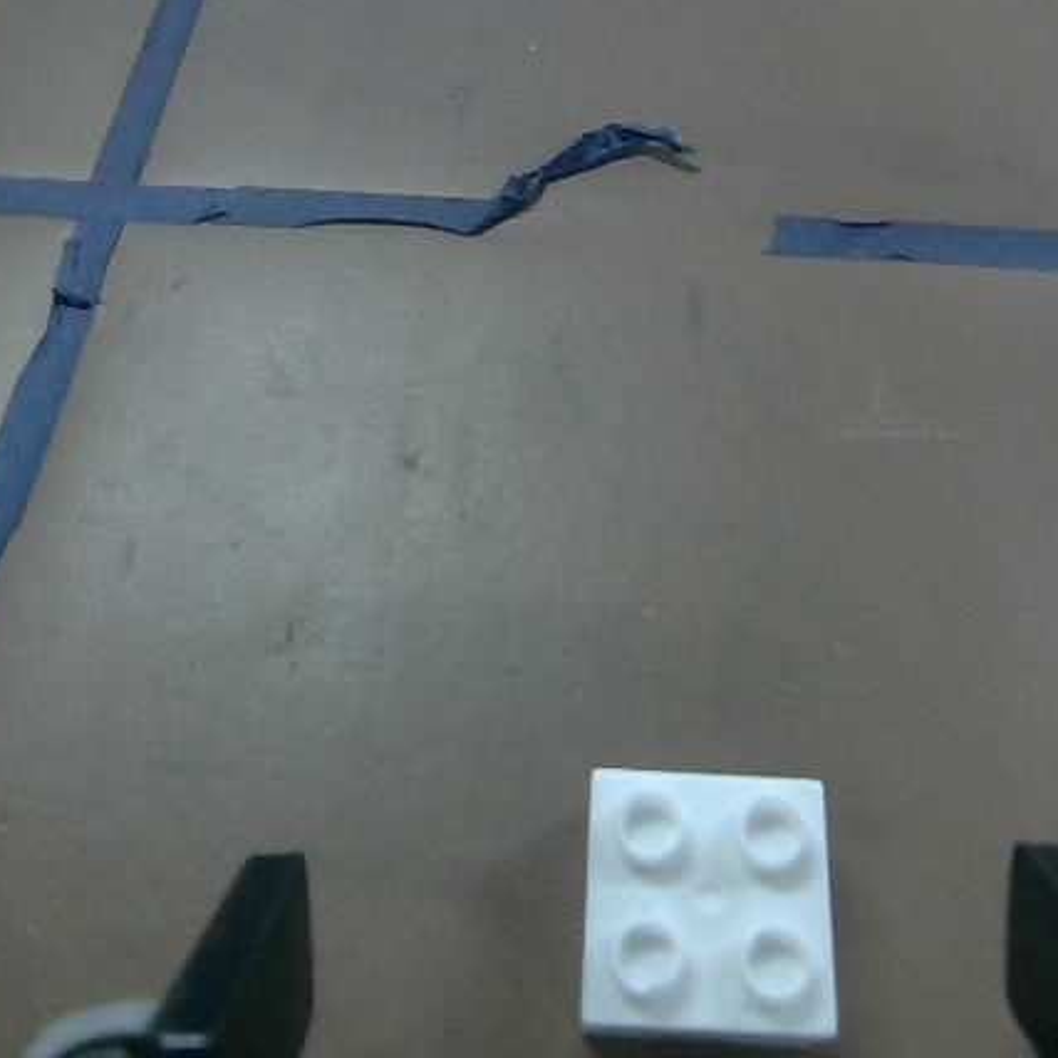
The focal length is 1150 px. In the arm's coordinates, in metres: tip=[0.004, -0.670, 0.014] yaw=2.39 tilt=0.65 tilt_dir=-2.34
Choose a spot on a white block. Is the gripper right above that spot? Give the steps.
White block: pixel (707, 898)
Where the gripper would land: (655, 885)
Gap right in the picture ≈ 0.006 m
Gap up in the picture ≈ -0.004 m
Picture right, in the arm's axes = (cos(yaw), sin(yaw)) = (cos(2.39), sin(2.39)) = (-0.731, 0.683)
Picture up, in the arm's axes = (-sin(yaw), cos(yaw)) = (-0.683, -0.731)
Move = gap right × picture right + gap up × picture up = 0.006 × (-0.731, 0.683) + (-0.004) × (-0.683, -0.731) = (-0.002, 0.007) m
Target = tip + move = (0.004, -0.670) + (-0.002, 0.007) = (0.002, -0.663) m
Length of the move = √((-0.002)² + 0.007²) = 0.007 m
Lined up (within 0.02 m)? 0.007 < 0.02, so yes
